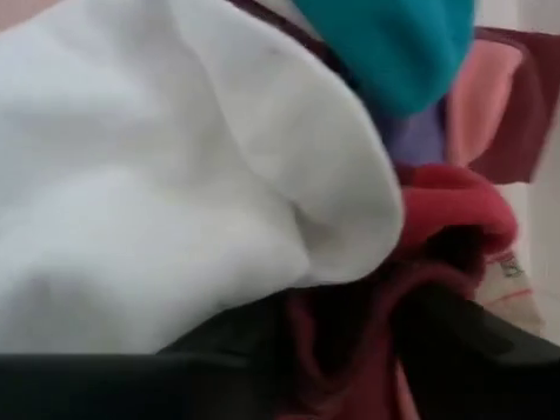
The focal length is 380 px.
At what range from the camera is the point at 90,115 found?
86mm

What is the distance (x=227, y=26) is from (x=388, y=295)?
0.070m

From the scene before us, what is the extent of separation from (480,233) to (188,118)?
0.080 meters

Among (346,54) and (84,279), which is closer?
(84,279)

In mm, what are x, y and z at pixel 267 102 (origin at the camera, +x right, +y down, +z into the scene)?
(-3, -24, 85)

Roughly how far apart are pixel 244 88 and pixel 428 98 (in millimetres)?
59

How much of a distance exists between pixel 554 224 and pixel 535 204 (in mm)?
18

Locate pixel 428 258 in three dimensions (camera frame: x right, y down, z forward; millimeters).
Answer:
(39, 13, 97)

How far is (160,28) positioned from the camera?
0.088 meters

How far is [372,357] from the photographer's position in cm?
9.2

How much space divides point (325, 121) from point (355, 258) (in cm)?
3.2

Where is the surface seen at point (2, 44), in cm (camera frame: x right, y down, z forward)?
(-6.1, -3.7, 8.7)

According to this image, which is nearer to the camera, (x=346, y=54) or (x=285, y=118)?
(x=285, y=118)

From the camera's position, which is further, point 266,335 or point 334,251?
point 334,251

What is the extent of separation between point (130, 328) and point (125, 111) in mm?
48

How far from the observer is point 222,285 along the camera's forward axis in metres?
0.080

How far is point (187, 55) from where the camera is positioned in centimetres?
8.9

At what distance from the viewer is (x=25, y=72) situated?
0.085 meters

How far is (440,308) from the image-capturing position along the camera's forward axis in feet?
0.239

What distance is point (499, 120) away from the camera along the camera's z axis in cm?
15.6

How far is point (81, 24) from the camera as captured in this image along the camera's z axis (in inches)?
3.52
